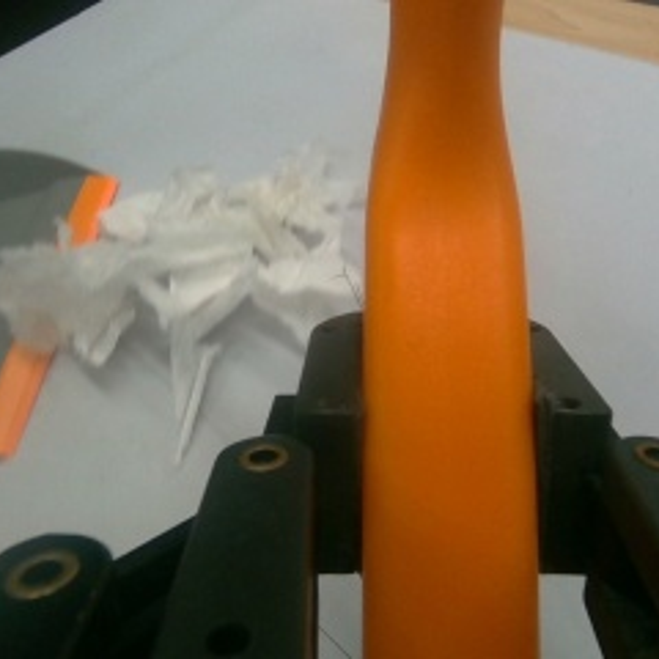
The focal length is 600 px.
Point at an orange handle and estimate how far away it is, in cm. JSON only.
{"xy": [448, 553], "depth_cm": 7.3}
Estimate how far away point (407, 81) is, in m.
0.096
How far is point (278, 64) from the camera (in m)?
0.391
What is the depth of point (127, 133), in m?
0.371
